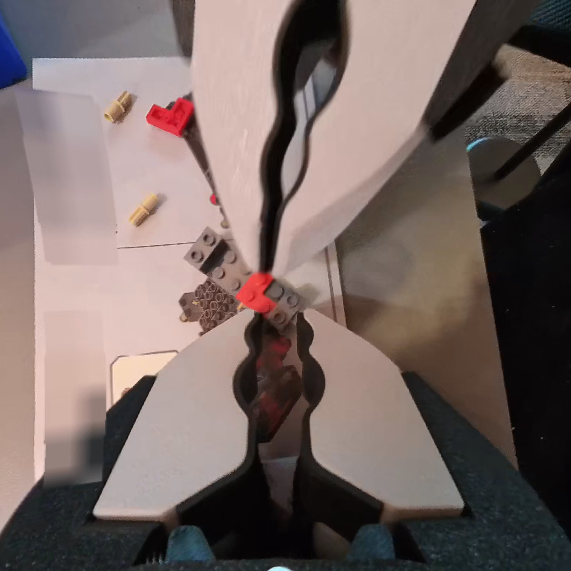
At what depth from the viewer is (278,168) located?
10.9 centimetres

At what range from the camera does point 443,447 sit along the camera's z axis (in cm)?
7.1

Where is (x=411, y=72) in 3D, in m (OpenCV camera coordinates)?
(0.028, -0.045, 0.088)

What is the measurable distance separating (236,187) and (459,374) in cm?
12.0

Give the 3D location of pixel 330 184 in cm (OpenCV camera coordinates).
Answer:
(1.2, -2.4, 9.8)

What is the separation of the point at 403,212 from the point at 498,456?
127 mm

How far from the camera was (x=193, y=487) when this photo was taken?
0.205 feet

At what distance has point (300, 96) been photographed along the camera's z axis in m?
0.190

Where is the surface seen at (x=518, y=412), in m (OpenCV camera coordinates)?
(0.117, 0.065, 0.175)

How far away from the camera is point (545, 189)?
0.302 meters

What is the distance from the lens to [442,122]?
4.91 inches

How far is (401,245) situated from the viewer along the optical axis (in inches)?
6.73

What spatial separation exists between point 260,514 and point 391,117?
0.135 meters

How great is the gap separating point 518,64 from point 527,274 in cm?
123.5

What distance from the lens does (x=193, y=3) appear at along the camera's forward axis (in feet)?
0.307

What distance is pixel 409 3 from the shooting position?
0.085 m
